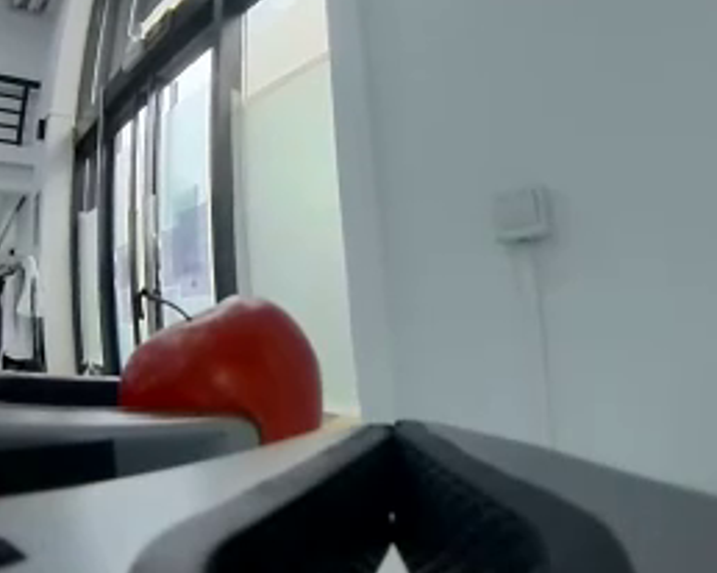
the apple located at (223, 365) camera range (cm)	13.9
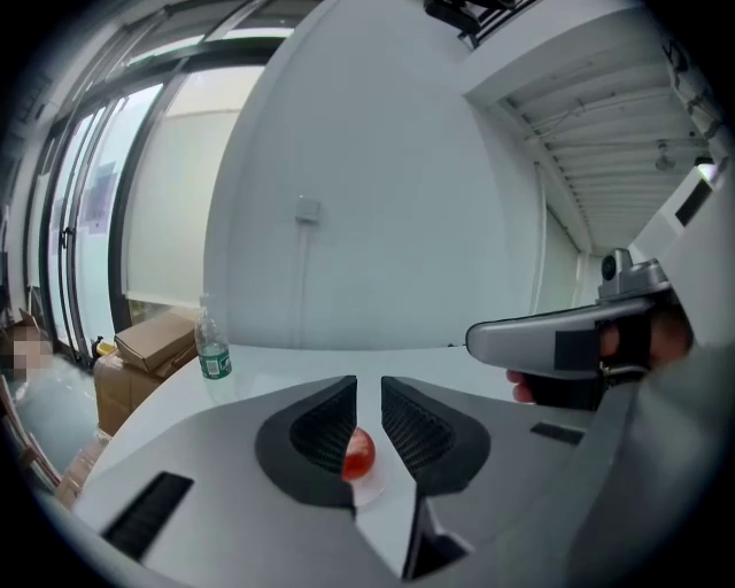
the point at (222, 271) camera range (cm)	50.0
